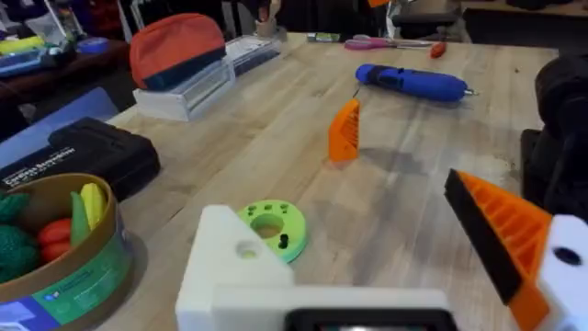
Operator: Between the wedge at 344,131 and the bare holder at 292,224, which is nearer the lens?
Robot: the bare holder
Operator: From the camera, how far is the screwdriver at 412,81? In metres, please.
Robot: 0.601 m
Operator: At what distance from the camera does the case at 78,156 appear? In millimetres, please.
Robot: 443 mm
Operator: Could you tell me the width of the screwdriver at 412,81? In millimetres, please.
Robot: 47 mm
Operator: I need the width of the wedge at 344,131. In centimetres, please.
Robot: 4.1 cm
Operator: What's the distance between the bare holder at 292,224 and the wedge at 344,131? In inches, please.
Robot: 6.3 in
